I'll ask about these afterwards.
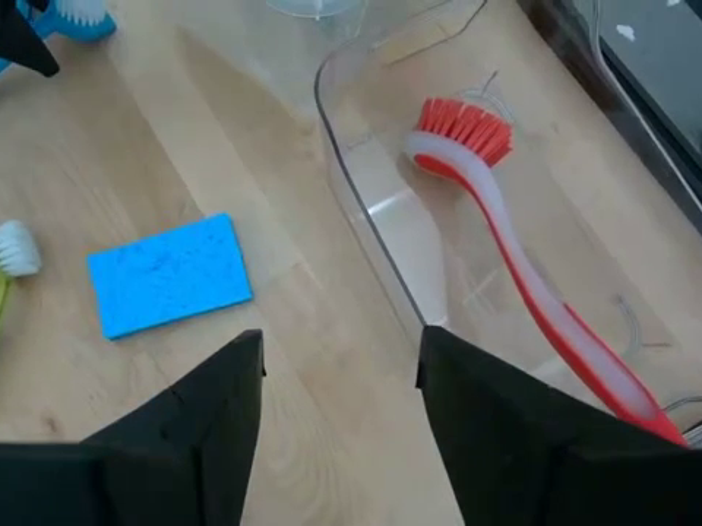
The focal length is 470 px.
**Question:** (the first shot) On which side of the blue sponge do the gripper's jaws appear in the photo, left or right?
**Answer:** right

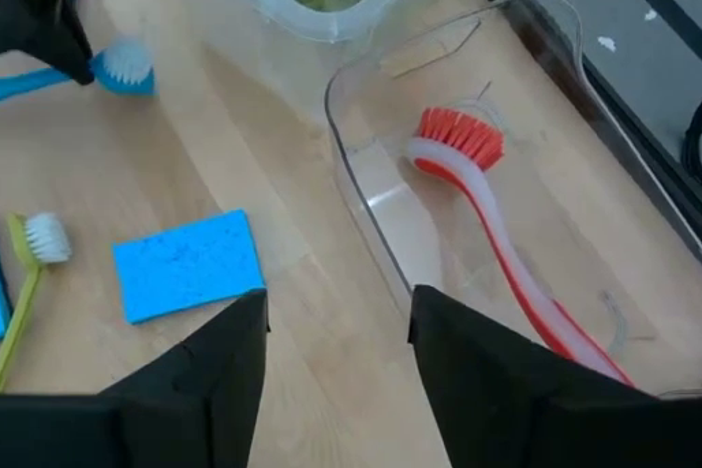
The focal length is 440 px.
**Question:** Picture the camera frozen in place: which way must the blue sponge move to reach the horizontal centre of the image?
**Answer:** right

